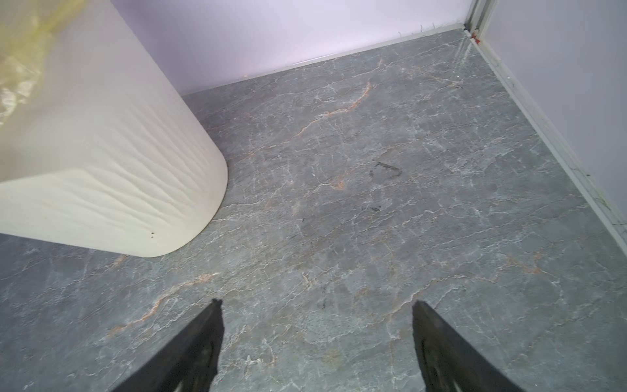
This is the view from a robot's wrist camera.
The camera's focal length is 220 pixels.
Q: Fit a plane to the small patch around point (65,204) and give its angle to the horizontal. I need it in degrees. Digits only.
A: 85
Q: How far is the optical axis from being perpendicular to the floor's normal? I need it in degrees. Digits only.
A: 62
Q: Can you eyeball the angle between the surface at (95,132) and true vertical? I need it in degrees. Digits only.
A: 5
